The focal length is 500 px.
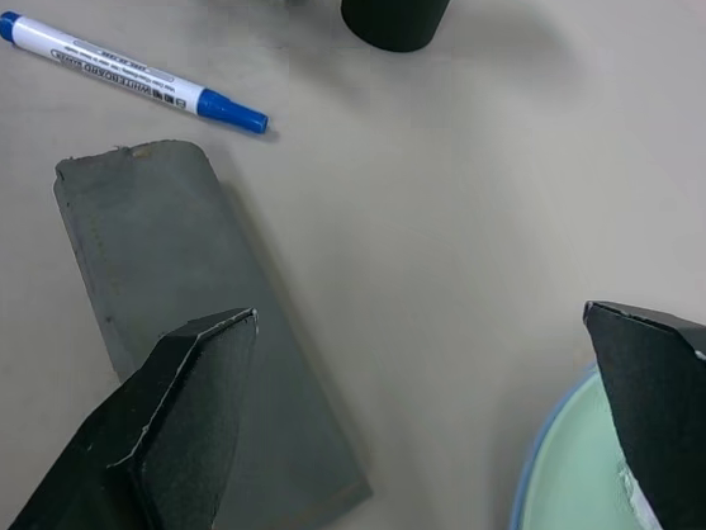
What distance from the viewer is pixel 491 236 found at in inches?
9.14

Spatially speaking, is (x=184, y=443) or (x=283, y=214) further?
(x=283, y=214)

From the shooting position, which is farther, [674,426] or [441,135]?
[441,135]

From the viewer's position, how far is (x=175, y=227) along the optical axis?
0.176m

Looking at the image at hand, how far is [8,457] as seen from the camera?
153 mm

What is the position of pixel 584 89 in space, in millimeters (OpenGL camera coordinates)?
(140, 106, -298)

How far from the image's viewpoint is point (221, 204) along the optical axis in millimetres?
189

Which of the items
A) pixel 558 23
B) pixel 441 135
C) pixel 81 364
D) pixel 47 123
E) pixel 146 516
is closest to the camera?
pixel 146 516

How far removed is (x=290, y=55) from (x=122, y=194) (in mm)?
129

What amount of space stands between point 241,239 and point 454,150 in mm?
125

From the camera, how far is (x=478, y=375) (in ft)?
0.645

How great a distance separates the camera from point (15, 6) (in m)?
0.238

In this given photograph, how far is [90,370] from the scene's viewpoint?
17.0 centimetres

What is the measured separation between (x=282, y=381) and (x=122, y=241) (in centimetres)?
7.1

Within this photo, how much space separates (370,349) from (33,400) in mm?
116

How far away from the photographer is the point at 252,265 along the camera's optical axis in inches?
7.04

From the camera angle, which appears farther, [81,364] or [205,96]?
[205,96]

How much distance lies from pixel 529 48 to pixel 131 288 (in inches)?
10.63

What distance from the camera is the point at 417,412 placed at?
0.185m

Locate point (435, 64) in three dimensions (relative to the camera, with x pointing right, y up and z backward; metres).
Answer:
(0.046, 0.113, -0.281)

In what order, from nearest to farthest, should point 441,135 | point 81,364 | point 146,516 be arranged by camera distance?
point 146,516 → point 81,364 → point 441,135

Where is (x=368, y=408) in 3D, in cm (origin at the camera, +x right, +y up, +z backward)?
(0.6, -5.3, -18.2)

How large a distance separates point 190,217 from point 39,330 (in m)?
0.065
